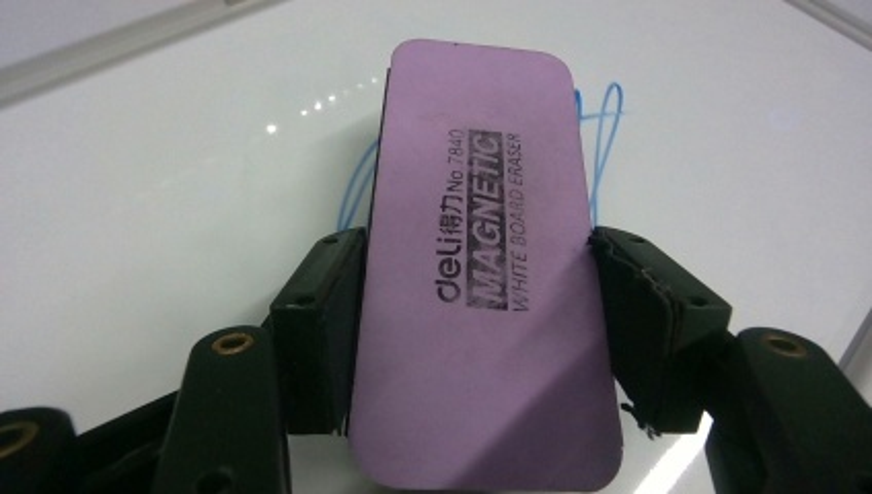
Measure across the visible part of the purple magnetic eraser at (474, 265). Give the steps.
Real size ≈ 4.3 cm
Opposite edges: (367, 265), (593, 265)
Apparent size = 593 − 367 = 226 px
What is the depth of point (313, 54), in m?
0.170
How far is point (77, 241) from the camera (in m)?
0.125
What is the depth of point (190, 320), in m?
0.118
